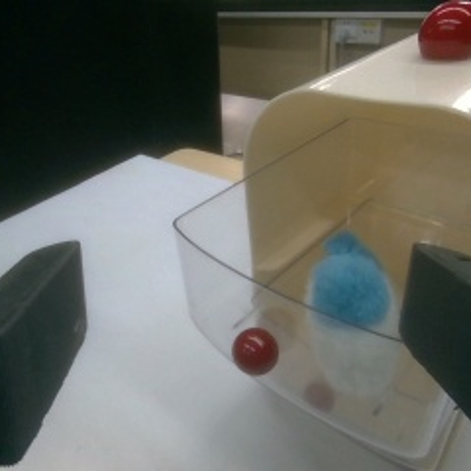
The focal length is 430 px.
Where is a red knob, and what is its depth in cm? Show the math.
Location: (256, 352)
Endpoints: (239, 335), (271, 367)
Size in pixels = sqrt((271 - 239)**2 + (367 - 335)**2) = 45 px
Actual size ~ 1.6 cm
Depth = focal length * actual size / size in pixels = 430 * 1.6 / 45 = 15.3 cm
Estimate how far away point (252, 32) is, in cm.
185.7
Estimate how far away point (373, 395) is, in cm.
14.3
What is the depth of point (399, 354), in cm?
12.6
